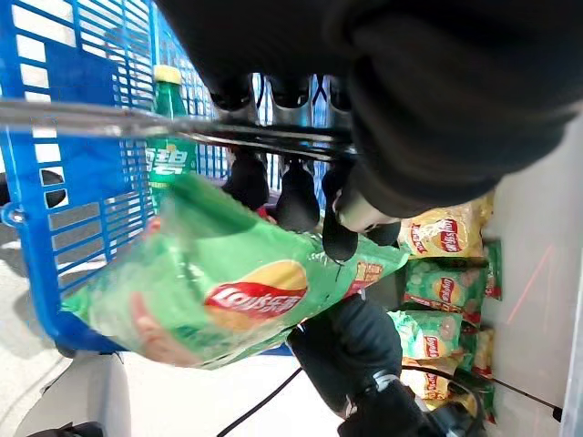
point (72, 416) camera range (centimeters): 25
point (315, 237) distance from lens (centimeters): 13
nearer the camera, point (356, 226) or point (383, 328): point (356, 226)
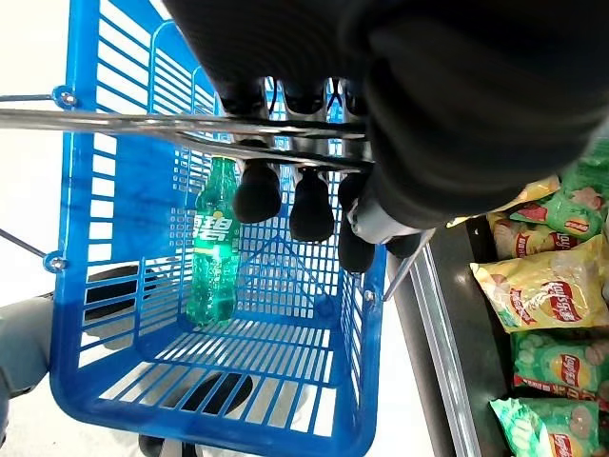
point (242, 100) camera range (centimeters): 9
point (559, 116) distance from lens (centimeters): 5
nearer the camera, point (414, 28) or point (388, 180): point (414, 28)
